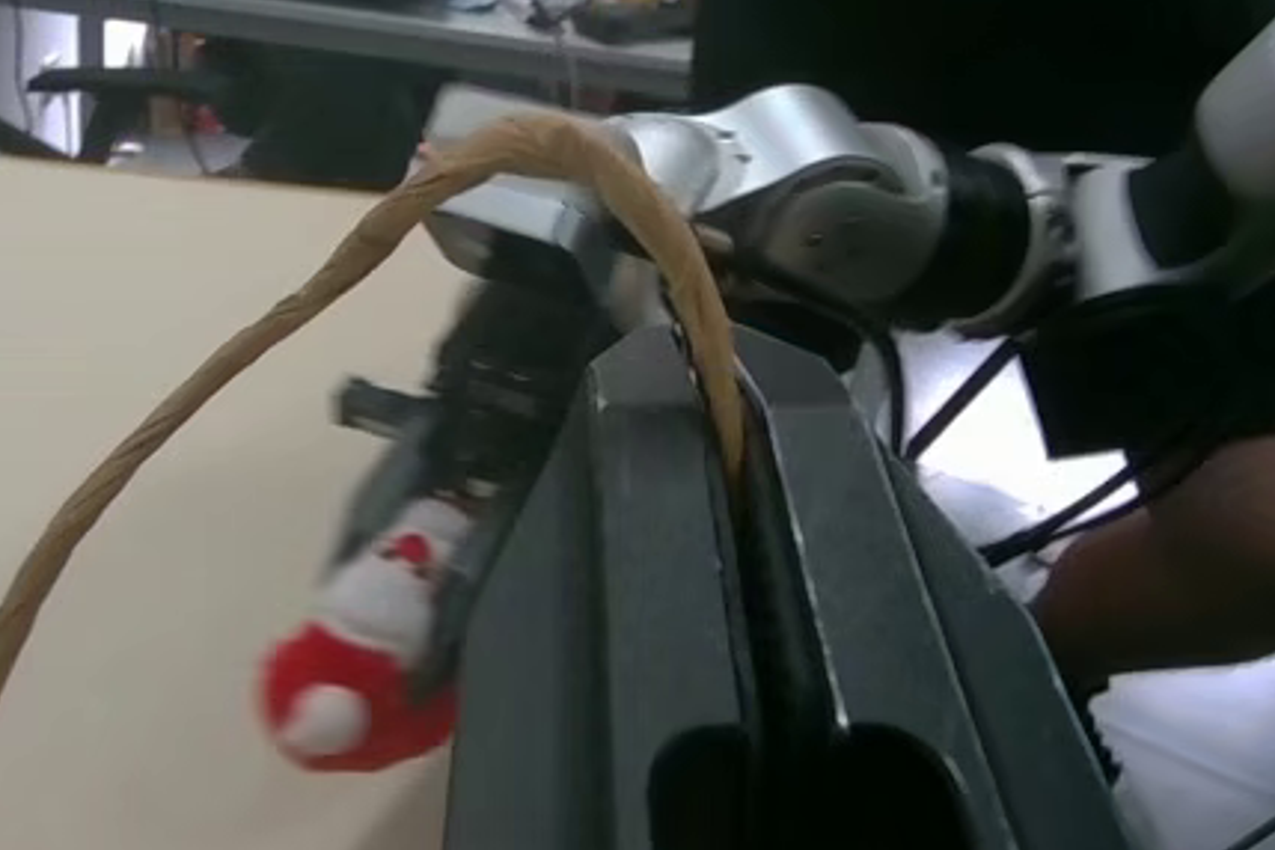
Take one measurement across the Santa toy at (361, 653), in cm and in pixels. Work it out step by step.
Real size ≈ 4.7 cm
Endpoints: (351, 769), (371, 541)
Apparent size = √((371 − 351)² + (769 − 541)²) = 229 px
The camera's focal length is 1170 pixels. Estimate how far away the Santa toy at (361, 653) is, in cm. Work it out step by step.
Distance from the camera = focal length × real size / apparent size = 1170 × 4.7 / 229 = 24.0 cm
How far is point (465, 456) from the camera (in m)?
0.26
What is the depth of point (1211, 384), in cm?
39.3
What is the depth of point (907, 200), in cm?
32.6
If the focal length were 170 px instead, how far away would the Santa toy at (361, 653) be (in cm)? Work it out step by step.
Distance from the camera = focal length × real size / apparent size = 170 × 4.7 / 229 = 3.5 cm
